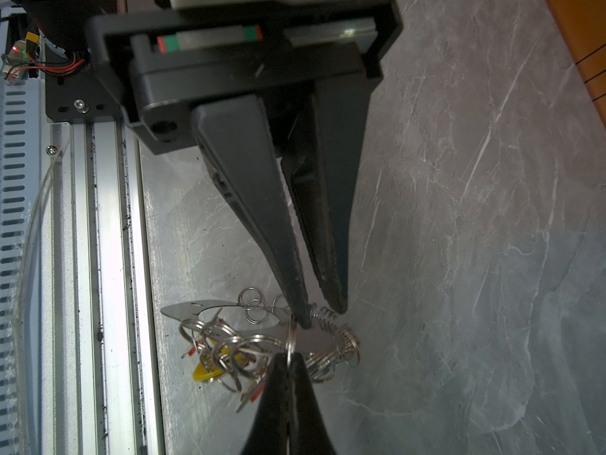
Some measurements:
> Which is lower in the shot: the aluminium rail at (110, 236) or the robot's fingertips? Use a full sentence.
The robot's fingertips are lower in the shot.
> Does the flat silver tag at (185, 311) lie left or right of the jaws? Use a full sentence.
In this image, the flat silver tag at (185, 311) sits on the gripper's left.
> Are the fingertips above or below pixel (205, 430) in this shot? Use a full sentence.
In the shot, the fingertips are above pixel (205, 430).
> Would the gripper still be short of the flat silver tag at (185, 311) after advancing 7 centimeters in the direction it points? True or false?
True
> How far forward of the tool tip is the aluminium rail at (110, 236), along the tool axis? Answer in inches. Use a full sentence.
Projected onto the approach axis, the distance from the fingertips to the aluminium rail at (110, 236) comes to 6.4 inches.
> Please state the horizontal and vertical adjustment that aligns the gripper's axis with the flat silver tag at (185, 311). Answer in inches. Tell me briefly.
You'd move 3.8 inches left and 4.0 inches down.
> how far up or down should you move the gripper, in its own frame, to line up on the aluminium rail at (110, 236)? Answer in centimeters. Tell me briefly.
Go 4.1 centimeters down.
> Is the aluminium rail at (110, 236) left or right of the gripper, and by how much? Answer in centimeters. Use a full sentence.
The side offset from the fingertips to the aluminium rail at (110, 236) works out to 17.5 centimeters left.
